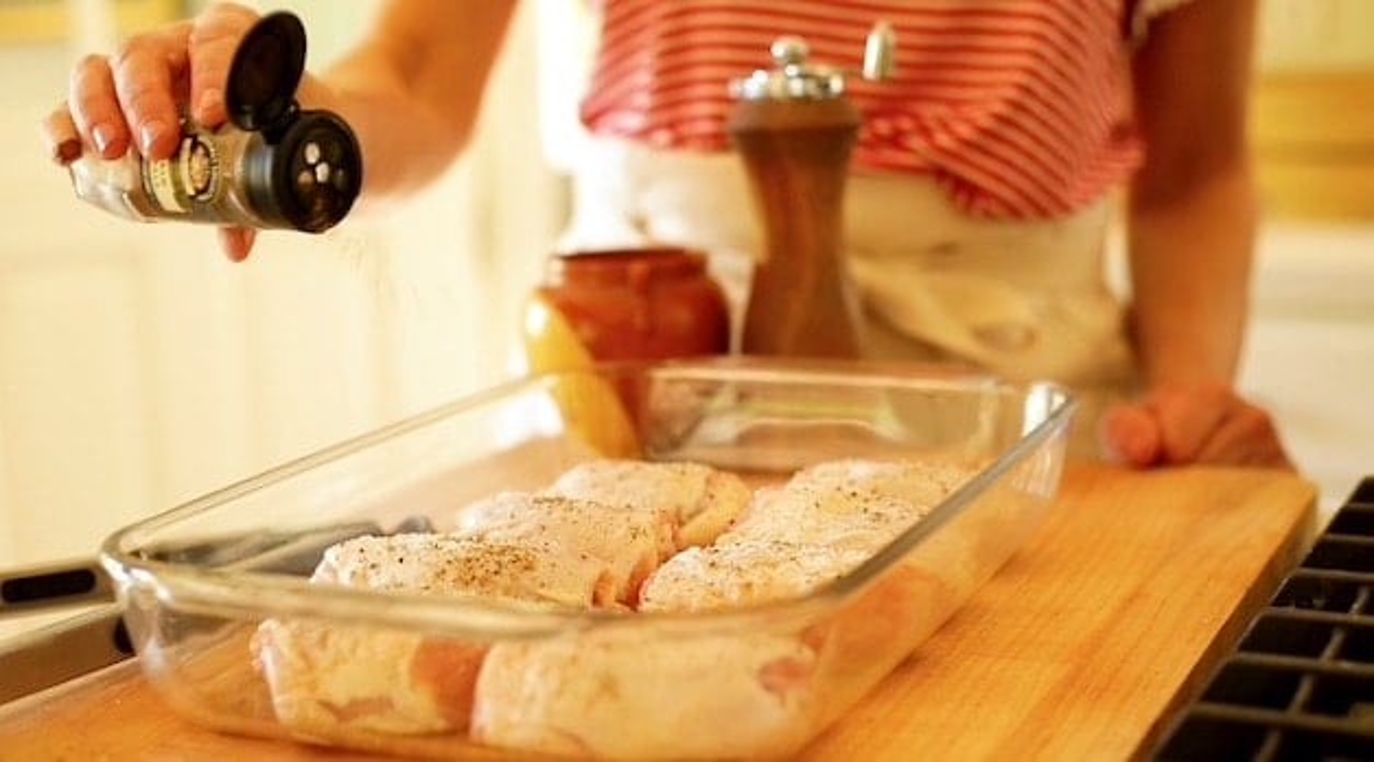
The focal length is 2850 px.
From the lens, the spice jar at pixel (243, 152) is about 1.10m away.
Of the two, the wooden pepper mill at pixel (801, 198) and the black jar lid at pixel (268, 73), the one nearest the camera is the black jar lid.
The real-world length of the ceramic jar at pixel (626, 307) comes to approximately 0.10m.
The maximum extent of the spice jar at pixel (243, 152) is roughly 0.10m.
